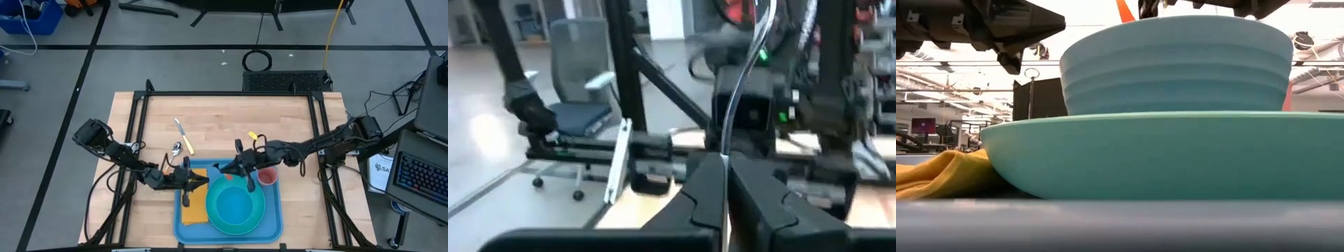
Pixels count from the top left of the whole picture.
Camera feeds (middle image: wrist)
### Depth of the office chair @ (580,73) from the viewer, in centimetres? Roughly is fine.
~229 cm

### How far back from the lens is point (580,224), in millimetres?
~1831 mm

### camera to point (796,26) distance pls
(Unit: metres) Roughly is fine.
~0.34 m

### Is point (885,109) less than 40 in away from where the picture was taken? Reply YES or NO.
NO

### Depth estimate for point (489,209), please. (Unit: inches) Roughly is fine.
~82 in

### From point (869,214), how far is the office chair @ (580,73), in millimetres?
~2143 mm

